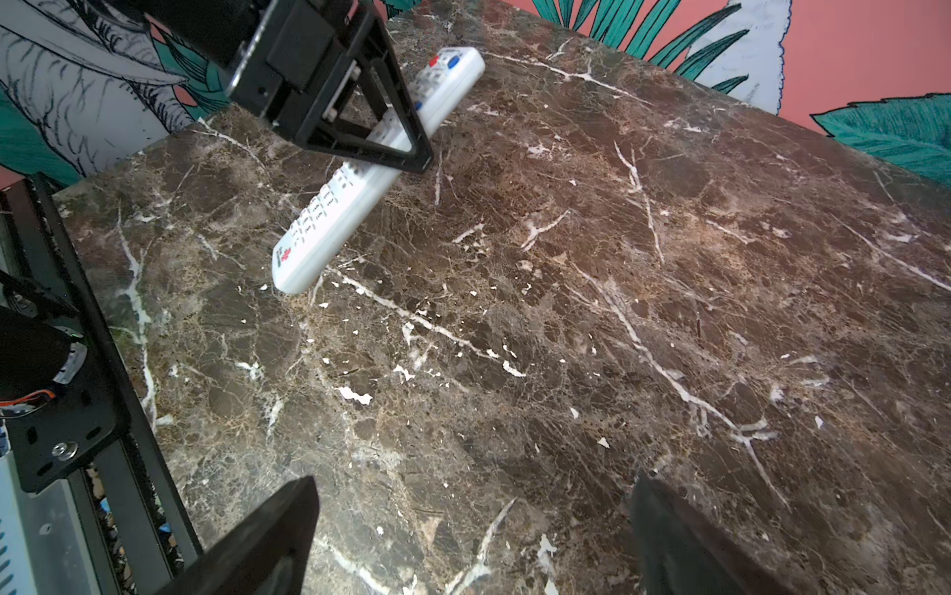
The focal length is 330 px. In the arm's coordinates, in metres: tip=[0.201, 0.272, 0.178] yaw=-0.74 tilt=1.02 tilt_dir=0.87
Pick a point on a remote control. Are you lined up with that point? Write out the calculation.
Remote control: pixel (342, 205)
Going straight down, the gripper lands at: (480, 515)
Gap right in the image ≈ -0.080 m
Gap up in the image ≈ 0.152 m
Image right, in the arm's axes = (cos(yaw), sin(yaw)) = (cos(-0.74), sin(-0.74)) = (0.738, -0.674)
Image up, in the arm's axes = (-sin(yaw), cos(yaw)) = (0.674, 0.738)
Move = gap right × image right + gap up × image up = -0.080 × (0.738, -0.674) + 0.152 × (0.674, 0.738) = (0.043, 0.166) m
Goal = tip + move = (0.201, 0.272) + (0.043, 0.166) = (0.244, 0.438) m
Distance to move = √(0.043² + 0.166²) = 0.171 m
Lined up (within 0.02 m)? 0.171 ≥ 0.02, so no
